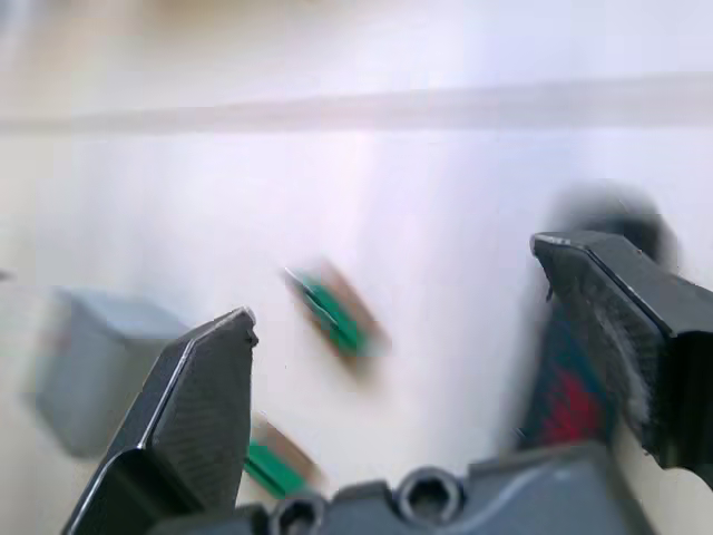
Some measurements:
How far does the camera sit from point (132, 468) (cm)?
Roughly 6.2 centimeters.
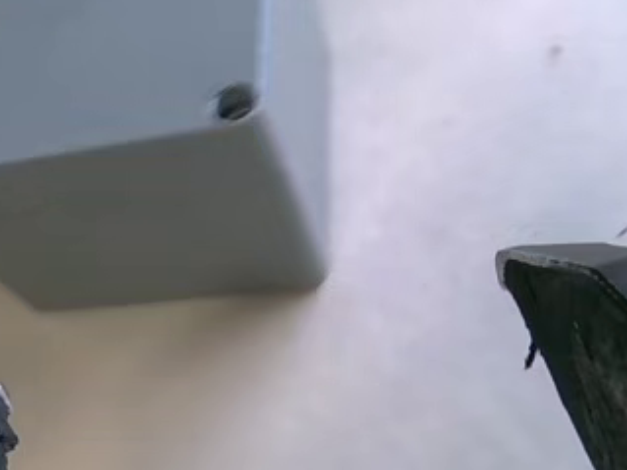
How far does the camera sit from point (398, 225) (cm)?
Roughly 16.8 centimeters.
